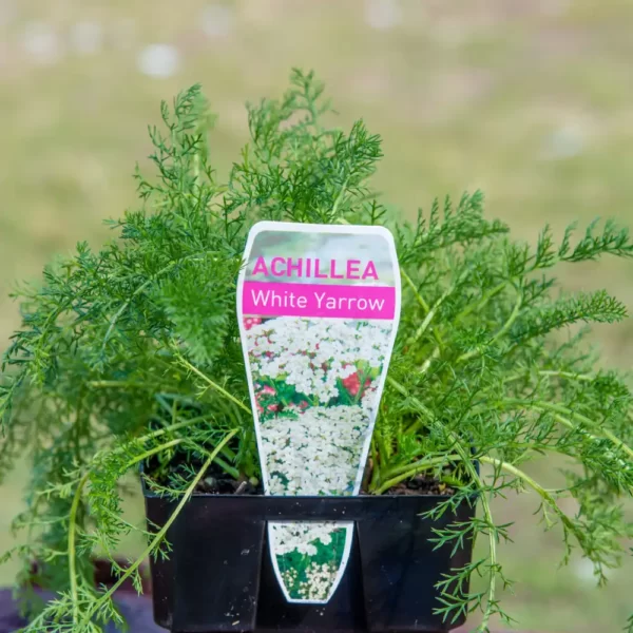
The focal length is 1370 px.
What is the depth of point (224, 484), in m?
0.48
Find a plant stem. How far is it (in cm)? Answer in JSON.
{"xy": [159, 532], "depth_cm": 44.2}
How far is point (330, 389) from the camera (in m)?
0.45
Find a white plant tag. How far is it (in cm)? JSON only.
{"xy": [317, 377], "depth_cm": 45.2}
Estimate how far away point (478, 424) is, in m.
0.46
